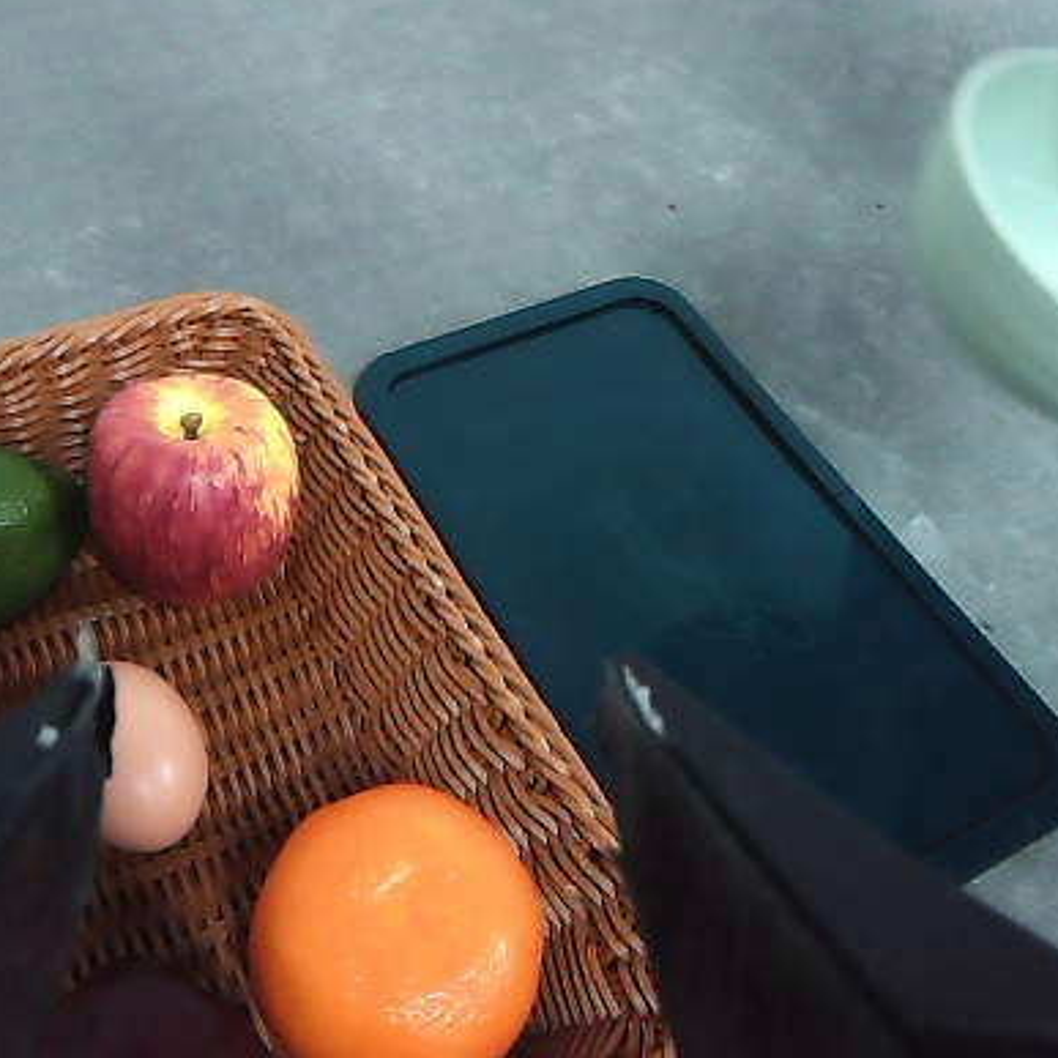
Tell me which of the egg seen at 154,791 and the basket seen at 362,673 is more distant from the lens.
basket
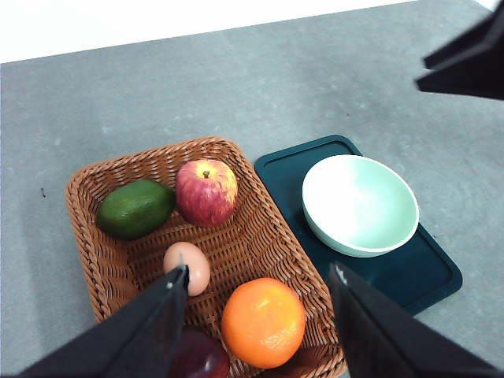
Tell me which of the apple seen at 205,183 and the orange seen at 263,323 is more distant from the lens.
apple
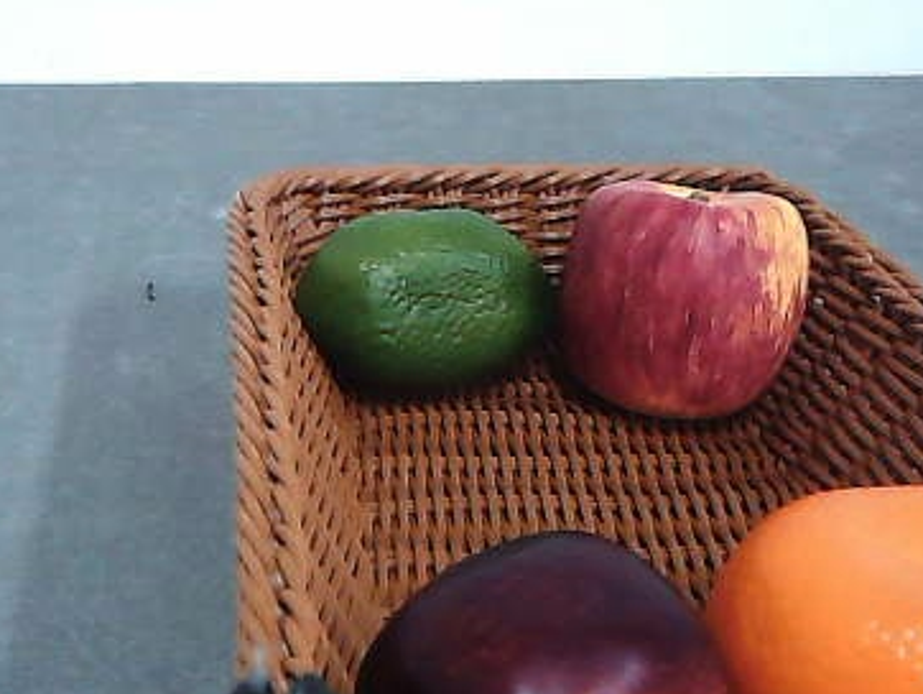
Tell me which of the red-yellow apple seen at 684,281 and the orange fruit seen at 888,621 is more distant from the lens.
red-yellow apple
